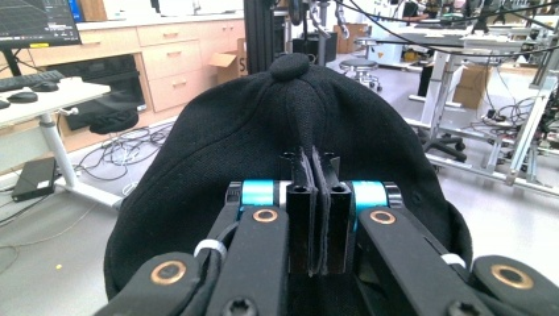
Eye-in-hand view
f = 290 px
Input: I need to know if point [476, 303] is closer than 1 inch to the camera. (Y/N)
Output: N.
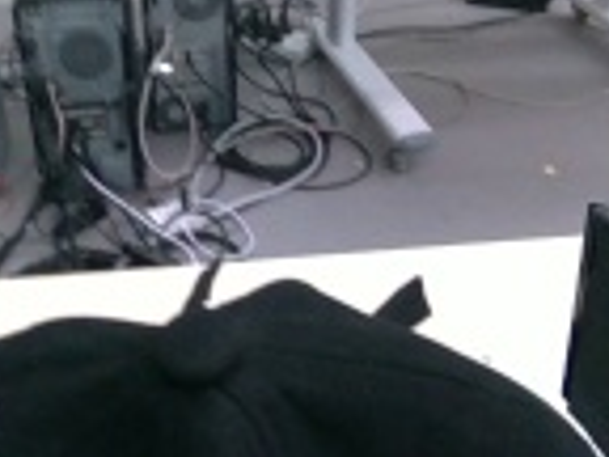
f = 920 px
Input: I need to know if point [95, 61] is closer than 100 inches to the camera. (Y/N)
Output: Y.
